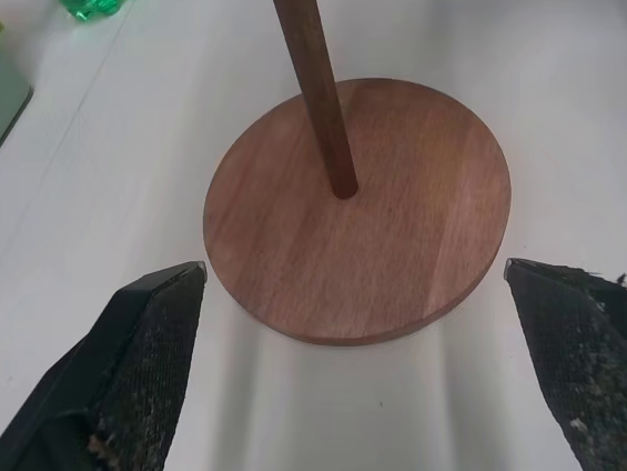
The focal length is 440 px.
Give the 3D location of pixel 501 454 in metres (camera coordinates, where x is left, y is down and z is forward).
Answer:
(-0.065, 0.077, 0.150)

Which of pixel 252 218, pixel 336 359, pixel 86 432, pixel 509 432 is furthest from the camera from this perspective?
pixel 252 218

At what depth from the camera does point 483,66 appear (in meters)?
0.235

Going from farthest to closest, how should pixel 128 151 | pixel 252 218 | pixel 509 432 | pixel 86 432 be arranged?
pixel 128 151 → pixel 252 218 → pixel 509 432 → pixel 86 432

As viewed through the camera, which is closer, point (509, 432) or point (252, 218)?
point (509, 432)

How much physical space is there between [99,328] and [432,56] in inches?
9.32

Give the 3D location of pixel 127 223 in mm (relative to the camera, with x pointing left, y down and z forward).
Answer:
(105, -7, 248)

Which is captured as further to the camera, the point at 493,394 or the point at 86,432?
the point at 493,394

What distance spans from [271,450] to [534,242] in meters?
0.137

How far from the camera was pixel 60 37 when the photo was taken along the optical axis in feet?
1.219

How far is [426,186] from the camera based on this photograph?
0.197 metres

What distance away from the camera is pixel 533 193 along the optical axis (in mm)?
193

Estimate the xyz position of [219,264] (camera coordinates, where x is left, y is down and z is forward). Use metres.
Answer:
(0.044, 0.014, 0.206)

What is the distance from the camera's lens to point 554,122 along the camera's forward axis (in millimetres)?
208

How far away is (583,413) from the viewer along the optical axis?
7.4 centimetres

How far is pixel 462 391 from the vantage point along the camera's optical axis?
163 mm

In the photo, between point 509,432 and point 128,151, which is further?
point 128,151

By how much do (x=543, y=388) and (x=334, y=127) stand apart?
0.114 m

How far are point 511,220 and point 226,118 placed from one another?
0.566 ft

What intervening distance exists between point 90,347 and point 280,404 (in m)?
0.125

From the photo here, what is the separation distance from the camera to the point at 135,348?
6.8cm

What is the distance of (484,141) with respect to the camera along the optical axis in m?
0.202

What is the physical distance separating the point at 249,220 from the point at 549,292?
5.96 inches
